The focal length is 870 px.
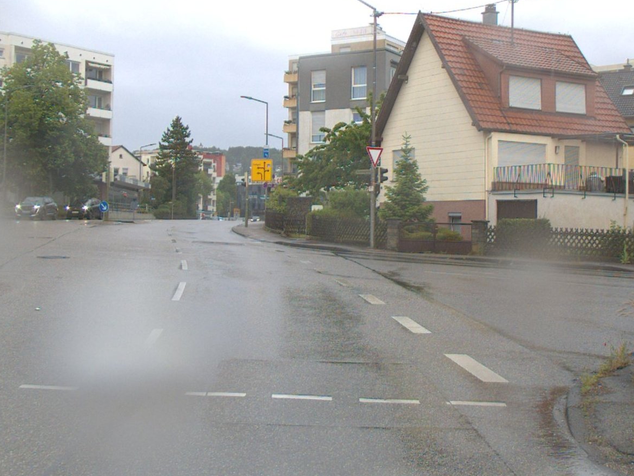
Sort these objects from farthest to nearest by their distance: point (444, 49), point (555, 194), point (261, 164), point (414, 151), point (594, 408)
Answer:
point (261, 164)
point (414, 151)
point (444, 49)
point (555, 194)
point (594, 408)

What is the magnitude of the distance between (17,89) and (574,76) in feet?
165

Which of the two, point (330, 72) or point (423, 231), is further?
point (330, 72)

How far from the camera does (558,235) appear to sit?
27.1m

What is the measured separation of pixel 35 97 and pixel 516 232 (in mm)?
55472

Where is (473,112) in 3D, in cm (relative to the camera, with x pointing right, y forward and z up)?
(585, 3257, 447)

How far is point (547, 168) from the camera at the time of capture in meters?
33.9

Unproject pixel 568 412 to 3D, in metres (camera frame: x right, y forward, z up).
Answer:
(1.88, 6.56, -1.25)

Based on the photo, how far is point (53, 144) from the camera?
237ft

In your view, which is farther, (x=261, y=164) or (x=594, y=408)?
(x=261, y=164)

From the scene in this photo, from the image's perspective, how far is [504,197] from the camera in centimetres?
3199

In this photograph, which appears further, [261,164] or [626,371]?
[261,164]

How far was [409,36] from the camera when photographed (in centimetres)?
3610

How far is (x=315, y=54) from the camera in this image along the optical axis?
64031 millimetres

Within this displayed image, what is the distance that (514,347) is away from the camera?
1000 cm

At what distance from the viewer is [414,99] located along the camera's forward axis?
36773 mm

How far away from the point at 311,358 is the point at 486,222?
20731mm

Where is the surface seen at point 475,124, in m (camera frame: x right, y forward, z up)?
(5.92, 32.39, 4.05)

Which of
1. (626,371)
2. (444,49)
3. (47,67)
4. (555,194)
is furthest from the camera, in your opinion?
(47,67)

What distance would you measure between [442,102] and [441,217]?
175 inches

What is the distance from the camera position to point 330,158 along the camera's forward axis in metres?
42.5

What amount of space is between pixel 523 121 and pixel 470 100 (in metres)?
2.35

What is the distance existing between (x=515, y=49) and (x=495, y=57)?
3176 millimetres
